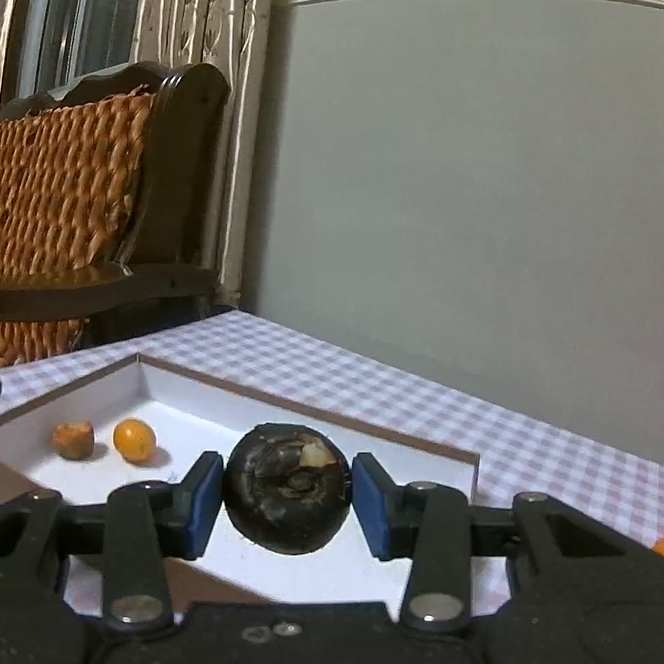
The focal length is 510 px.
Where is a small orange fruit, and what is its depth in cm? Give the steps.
Position in the image: (134, 440)
Edge pixels: (121, 421), (151, 461)
Apparent span = sqrt((151 - 121)^2 + (461 - 421)^2) = 50 px
Physical span ≈ 3.9 cm
Distance = focal length * physical span / apparent span = 510 * 3.9 / 50 = 39.8 cm
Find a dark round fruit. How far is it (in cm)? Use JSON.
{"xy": [287, 506], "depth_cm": 12.3}
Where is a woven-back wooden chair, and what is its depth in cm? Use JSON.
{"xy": [41, 235], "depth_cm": 85.5}
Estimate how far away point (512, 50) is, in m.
0.519
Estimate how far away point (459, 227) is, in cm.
62.1
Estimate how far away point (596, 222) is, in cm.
50.4
